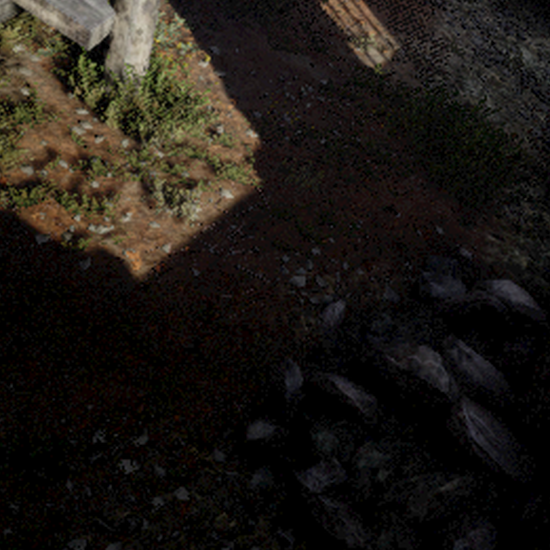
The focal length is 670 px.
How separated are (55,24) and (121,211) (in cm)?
217

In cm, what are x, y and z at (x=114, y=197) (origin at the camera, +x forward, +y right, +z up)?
(637, -135, 66)

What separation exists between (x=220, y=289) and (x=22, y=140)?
88.2 inches

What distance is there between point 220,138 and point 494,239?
3.43 meters

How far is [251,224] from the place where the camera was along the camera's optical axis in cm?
684

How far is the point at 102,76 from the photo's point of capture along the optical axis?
23.3ft

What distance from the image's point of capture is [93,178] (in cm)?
653

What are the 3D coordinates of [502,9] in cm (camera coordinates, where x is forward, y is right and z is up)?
(1300, 449, 513)

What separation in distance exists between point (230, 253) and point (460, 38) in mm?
7315

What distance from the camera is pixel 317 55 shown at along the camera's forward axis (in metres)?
9.46

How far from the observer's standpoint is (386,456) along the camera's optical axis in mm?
5121

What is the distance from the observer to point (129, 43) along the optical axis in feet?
22.4

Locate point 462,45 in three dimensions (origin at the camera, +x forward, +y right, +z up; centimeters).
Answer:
(1141, 324, 387)

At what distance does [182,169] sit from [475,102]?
5339 millimetres

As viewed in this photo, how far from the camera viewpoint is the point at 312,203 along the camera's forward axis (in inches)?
284

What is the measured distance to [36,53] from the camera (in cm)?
750

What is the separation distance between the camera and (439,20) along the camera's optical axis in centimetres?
1174
